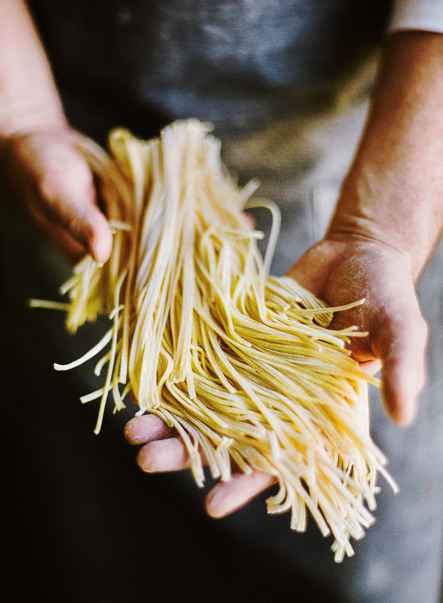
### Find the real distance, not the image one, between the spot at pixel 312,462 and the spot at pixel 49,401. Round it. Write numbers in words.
Eight inches

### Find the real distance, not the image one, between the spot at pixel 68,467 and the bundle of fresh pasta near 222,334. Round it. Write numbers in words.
Five inches

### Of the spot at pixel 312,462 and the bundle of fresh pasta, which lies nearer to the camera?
The spot at pixel 312,462

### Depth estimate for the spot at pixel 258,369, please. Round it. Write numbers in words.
Twelve inches

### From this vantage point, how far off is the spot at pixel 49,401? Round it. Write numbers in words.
Fifteen inches

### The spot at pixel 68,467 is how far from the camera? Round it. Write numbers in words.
Fourteen inches

